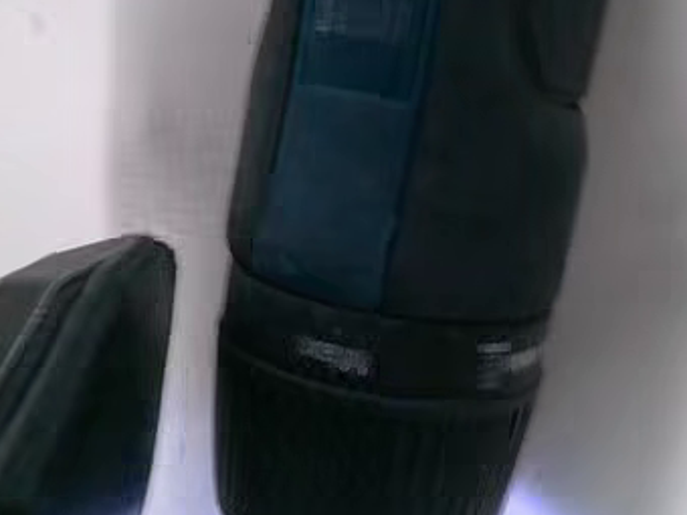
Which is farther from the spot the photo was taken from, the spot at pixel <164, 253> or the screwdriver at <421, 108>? spot at pixel <164, 253>
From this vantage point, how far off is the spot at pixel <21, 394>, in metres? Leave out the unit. 0.064
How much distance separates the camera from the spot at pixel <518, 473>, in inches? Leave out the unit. 4.3
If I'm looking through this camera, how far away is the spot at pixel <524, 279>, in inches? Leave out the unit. 3.3
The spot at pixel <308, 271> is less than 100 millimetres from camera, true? Yes.
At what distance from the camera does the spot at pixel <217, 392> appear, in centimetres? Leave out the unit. 9.6
